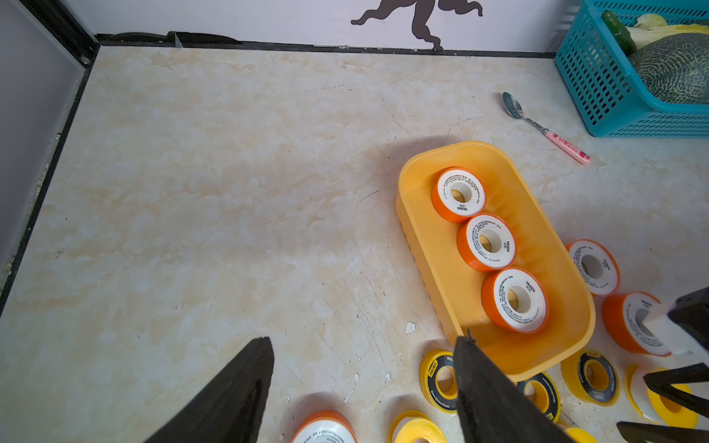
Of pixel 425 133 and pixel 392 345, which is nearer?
pixel 392 345

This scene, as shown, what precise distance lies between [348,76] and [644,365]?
0.562m

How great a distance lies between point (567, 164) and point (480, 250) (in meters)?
0.247

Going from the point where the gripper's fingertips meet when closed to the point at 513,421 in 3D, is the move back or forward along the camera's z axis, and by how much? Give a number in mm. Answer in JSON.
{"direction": "back", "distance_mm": 36}

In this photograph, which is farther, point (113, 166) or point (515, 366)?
point (113, 166)

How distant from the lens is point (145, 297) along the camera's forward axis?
279 mm

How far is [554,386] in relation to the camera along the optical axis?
0.275m

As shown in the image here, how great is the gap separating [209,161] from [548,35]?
0.684 m

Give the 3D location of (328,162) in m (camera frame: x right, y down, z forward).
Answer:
(-0.042, -0.070, 0.365)

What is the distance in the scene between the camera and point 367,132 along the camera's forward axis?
15.46 inches

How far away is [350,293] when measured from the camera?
30.3 cm

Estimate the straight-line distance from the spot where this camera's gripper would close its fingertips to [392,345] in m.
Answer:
0.217

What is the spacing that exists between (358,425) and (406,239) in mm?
196

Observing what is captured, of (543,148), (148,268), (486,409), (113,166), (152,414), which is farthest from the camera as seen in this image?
(543,148)

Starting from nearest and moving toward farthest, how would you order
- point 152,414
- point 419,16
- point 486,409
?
point 486,409 → point 152,414 → point 419,16

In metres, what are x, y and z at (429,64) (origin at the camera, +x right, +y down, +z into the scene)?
(0.135, -0.259, 0.463)

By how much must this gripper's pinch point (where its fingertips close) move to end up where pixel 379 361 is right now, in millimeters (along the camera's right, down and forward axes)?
(26, 107, 185)

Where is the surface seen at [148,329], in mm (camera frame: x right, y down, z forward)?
(-226, 118, 269)

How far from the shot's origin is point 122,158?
33.5cm

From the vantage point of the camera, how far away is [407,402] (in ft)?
0.882

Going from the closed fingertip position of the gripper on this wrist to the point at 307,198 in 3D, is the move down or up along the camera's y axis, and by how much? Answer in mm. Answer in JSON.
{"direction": "up", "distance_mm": 70}

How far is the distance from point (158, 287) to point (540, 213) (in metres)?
0.452

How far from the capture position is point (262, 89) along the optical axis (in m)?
0.402

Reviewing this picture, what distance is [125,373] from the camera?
25.3cm

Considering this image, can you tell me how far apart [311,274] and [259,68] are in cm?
33.7

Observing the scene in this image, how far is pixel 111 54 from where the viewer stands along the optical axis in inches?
15.59
